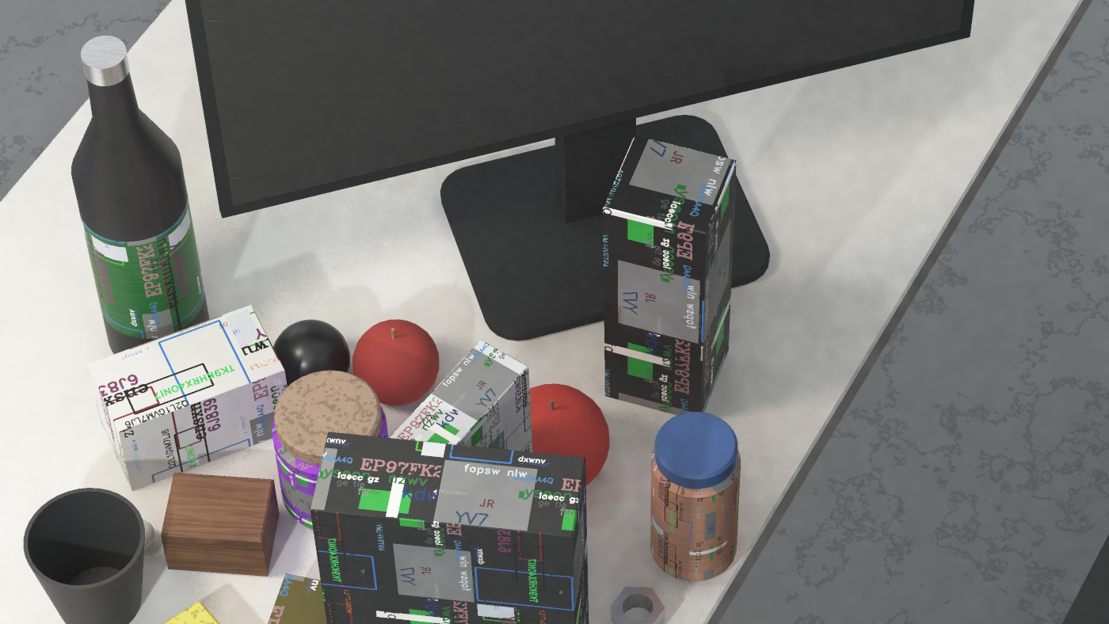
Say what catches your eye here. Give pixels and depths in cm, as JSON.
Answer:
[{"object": "nut", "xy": [638, 600], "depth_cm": 209.6}, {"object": "jar", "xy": [695, 496], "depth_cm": 202.8}]

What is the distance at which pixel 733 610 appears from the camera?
287.2cm

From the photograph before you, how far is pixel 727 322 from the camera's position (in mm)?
2203

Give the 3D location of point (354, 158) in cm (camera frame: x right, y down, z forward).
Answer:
(-14.1, -10.8, 215.9)

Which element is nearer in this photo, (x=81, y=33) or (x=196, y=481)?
(x=196, y=481)

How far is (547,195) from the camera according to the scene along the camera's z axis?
232.0 cm

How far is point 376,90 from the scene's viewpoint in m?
2.112

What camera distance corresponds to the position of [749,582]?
2.891 m

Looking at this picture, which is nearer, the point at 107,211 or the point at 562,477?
the point at 562,477

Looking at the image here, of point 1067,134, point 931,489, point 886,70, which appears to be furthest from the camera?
point 1067,134

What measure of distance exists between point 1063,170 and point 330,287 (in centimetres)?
115.8

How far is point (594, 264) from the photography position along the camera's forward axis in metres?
2.278

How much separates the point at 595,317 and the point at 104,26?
1.261 m

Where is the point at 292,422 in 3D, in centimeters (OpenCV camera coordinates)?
(-17.8, 7.5, 208.7)

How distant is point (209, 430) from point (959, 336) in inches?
43.97

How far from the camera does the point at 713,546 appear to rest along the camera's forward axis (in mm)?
2078

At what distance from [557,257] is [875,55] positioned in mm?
278

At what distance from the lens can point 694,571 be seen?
2.098m
